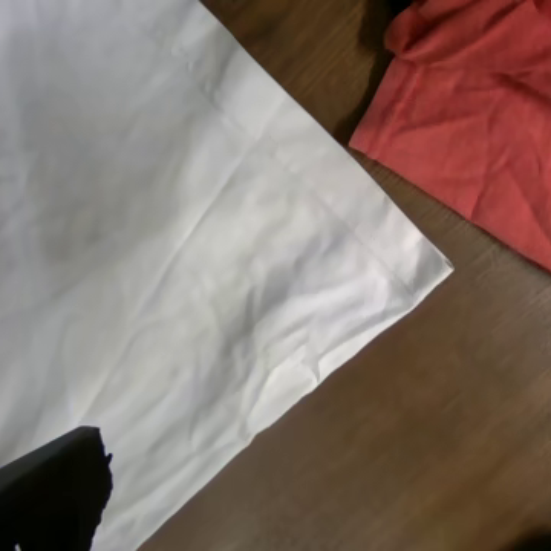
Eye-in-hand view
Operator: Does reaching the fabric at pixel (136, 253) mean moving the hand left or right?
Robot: left
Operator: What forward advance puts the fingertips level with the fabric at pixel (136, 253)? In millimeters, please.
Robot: 159
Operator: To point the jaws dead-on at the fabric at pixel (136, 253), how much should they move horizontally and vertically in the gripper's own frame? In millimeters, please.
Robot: 103 to the left, then 23 down
